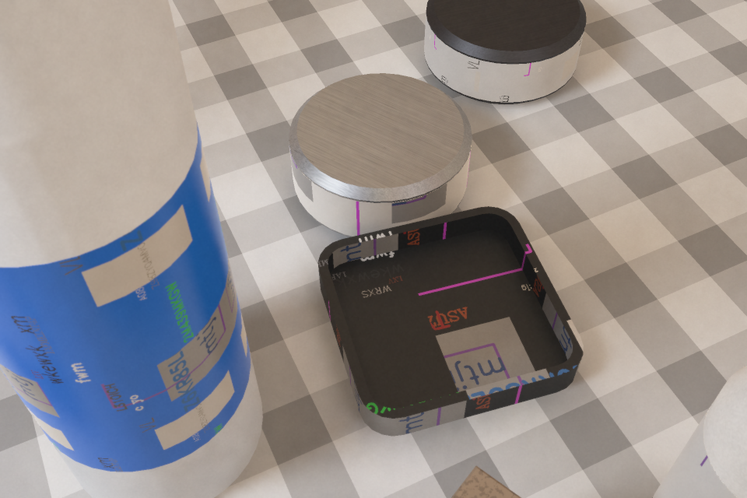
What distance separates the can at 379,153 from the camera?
14.7in

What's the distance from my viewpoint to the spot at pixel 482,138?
16.9in

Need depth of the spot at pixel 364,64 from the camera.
18.4in

